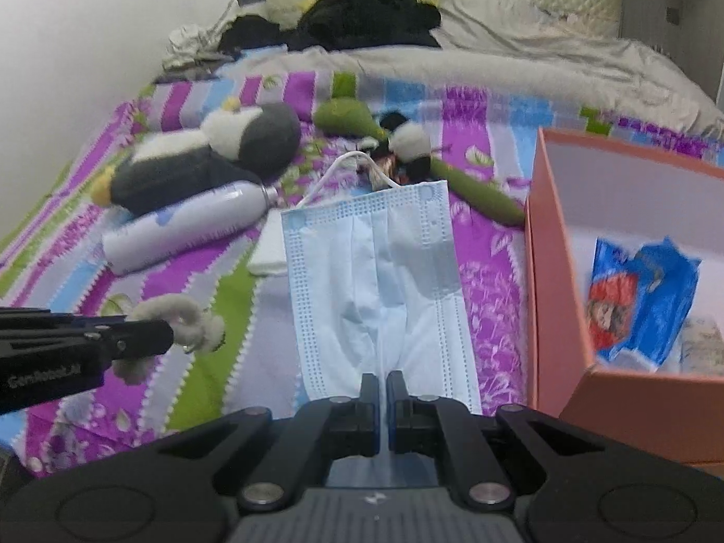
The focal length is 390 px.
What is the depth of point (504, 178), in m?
0.500
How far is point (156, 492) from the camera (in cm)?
5.5
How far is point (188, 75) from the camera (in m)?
0.925
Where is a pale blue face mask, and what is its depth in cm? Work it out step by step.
Pixel: (372, 267)
Endpoints: (294, 321), (462, 296)
Size in the image = sqrt((462 - 294)^2 + (321 - 296)^2) = 170 px
Physical size ≈ 8.6 cm
Distance = focal length * physical size / size in the image = 390 * 8.6 / 170 = 19.7 cm
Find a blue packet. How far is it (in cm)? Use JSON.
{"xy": [641, 297], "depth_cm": 28.2}
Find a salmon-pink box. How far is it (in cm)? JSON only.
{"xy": [595, 187], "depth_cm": 37.4}
